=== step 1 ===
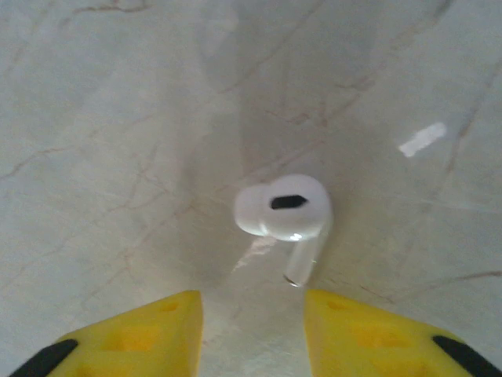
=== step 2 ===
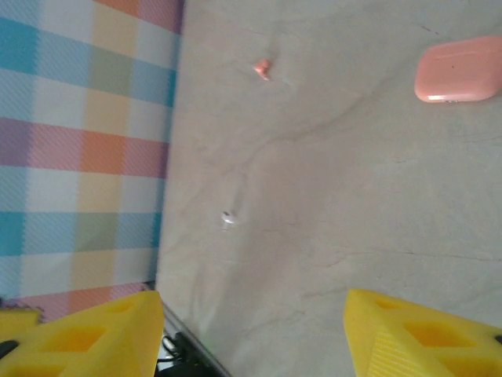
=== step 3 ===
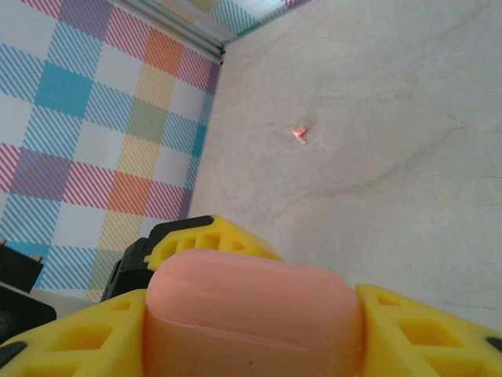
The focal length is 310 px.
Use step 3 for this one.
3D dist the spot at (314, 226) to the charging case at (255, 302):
382mm
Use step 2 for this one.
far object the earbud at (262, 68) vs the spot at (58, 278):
the spot at (58, 278)
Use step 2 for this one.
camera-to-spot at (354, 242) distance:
308mm
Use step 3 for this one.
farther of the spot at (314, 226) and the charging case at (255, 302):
the spot at (314, 226)
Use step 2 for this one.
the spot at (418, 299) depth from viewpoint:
256mm
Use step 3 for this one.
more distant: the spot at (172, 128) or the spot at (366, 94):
the spot at (172, 128)
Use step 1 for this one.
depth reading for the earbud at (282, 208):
72mm
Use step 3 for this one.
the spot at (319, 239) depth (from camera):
428mm
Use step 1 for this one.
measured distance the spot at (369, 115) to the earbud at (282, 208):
28mm
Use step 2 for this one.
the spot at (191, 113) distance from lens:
603mm
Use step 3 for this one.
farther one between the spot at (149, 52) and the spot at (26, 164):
the spot at (149, 52)
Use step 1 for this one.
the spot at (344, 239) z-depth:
82mm
